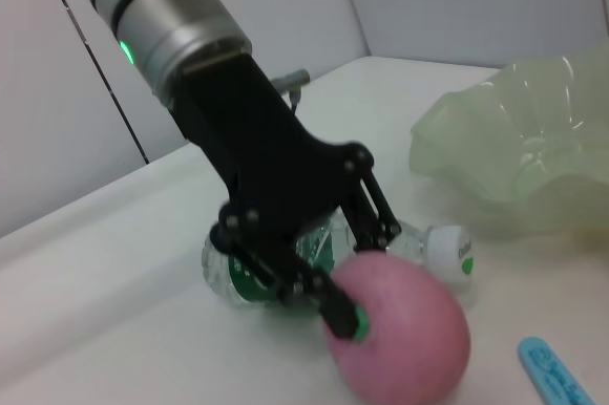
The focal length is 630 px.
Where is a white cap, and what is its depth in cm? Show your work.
Pixel: (449, 259)
Opposite edges: (425, 257), (473, 257)
Size in the image = 473 − 425 = 48 px
True size ≈ 2.6 cm
Depth = focal length × true size / size in the image = 630 × 2.6 / 48 = 34.1 cm
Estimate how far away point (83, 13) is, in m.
0.80
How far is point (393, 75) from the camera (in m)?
0.80
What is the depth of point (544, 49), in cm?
61.0
